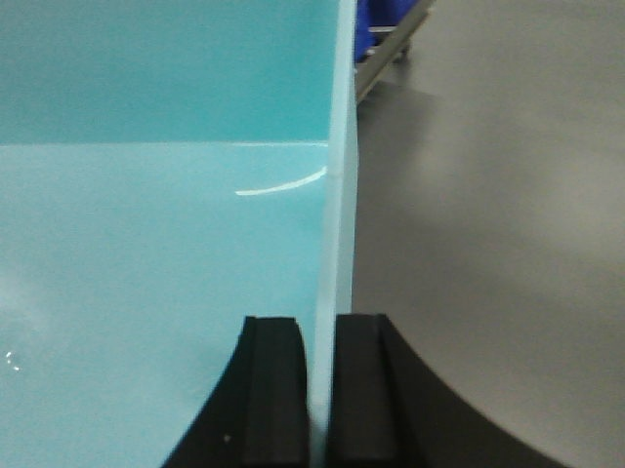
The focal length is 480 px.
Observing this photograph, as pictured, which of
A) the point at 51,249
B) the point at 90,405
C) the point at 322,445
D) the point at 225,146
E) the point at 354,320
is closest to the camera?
the point at 322,445

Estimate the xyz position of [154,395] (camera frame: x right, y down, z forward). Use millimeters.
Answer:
(-61, 69, 188)

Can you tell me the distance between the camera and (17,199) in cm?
25.5

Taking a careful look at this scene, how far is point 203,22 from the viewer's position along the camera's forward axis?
0.21 meters

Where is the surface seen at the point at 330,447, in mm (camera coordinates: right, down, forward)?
(3, 33, 70)

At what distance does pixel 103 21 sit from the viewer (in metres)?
0.22

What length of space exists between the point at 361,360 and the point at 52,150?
0.873 feet

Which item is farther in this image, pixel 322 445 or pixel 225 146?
pixel 225 146

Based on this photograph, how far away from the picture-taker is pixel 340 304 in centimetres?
11.6

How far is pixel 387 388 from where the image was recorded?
86 mm

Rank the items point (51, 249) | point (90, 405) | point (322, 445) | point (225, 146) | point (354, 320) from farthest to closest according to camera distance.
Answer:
point (225, 146) > point (51, 249) > point (90, 405) > point (354, 320) > point (322, 445)

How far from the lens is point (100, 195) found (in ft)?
0.78

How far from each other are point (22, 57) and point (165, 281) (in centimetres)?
12.9

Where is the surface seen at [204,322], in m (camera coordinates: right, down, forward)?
(-0.045, 0.043, 0.202)

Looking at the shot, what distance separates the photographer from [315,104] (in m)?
0.23

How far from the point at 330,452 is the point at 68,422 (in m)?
0.15

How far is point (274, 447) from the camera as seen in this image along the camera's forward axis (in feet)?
0.24

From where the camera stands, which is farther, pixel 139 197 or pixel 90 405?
pixel 139 197

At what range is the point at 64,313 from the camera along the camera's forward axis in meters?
0.21

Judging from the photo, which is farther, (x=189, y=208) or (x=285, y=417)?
(x=189, y=208)

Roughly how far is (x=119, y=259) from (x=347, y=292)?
12.0 centimetres

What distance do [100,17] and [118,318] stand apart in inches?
5.33

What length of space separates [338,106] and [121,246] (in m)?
0.14
